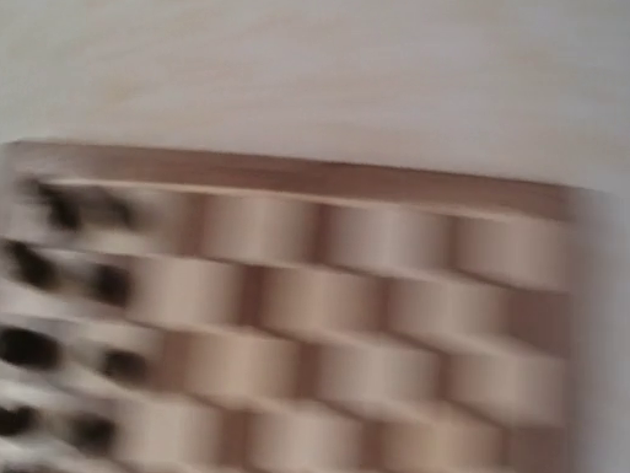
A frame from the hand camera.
The distance between the lens and the surface at (285, 85) is 332 millimetres.
The distance from the camera to the surface at (155, 450) is 255 millimetres.
The surface at (463, 245) and the surface at (532, 355) sit about 61 millimetres from each other.
The actual distance between the surface at (155, 450) and the surface at (134, 89) is close to 186 millimetres.
The surface at (134, 89) appears at a camera distance of 325 millimetres.
The surface at (617, 435) appears at a camera distance of 298 millimetres.
The depth at the surface at (457, 382) is 274 millimetres.
Straight-line distance, the surface at (617, 435) to the surface at (285, 85): 255 millimetres.
